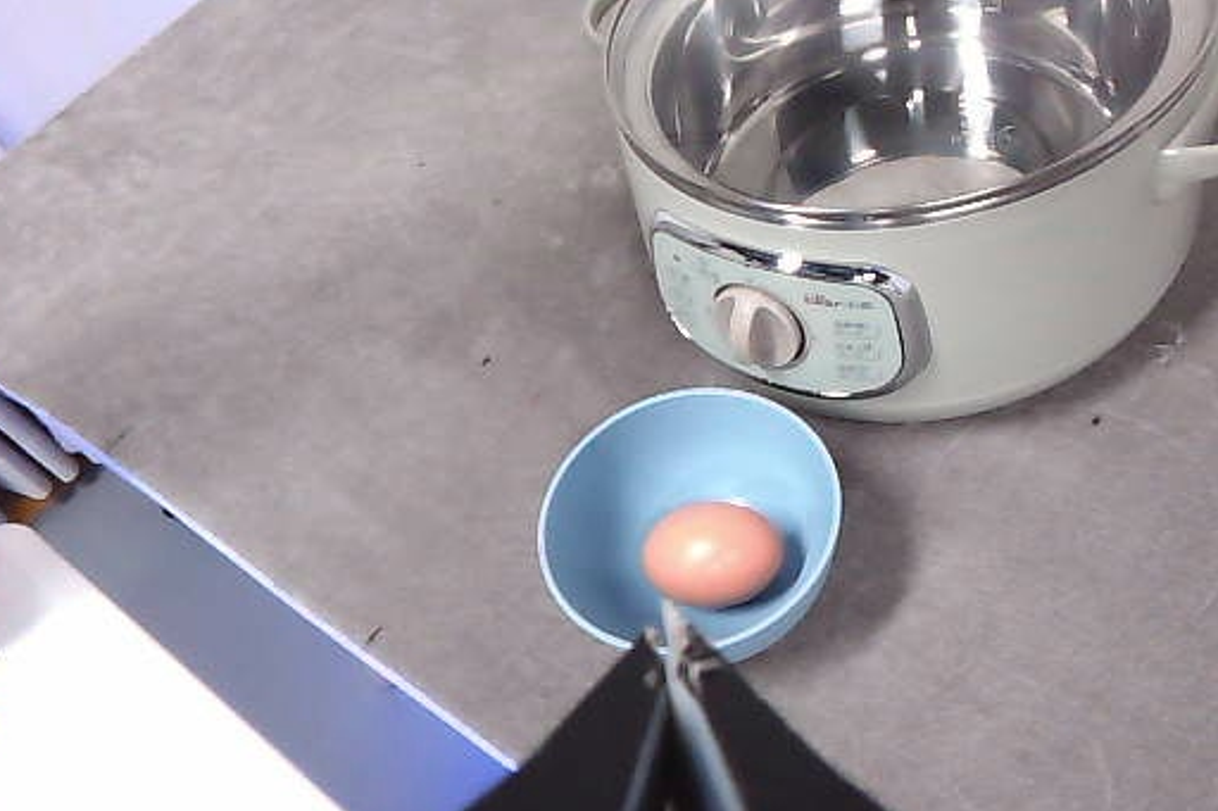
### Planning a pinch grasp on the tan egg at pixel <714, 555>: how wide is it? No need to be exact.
42mm

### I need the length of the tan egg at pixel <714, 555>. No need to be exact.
59mm

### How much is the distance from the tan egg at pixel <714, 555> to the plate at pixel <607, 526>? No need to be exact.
54mm

